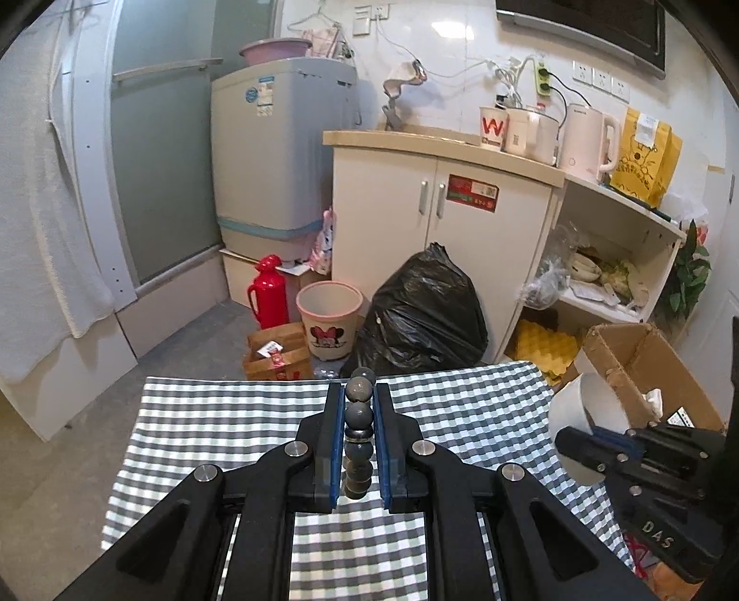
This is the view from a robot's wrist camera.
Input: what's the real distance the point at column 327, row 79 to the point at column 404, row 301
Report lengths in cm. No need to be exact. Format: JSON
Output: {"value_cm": 86}
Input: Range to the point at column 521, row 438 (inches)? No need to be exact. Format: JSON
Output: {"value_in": 12}
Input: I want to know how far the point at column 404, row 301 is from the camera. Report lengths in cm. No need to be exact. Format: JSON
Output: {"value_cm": 88}
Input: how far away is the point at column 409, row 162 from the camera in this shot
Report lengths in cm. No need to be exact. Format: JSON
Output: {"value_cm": 81}
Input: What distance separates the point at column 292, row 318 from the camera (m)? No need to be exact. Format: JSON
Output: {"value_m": 1.16}
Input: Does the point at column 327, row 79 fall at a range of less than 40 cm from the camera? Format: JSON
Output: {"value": false}
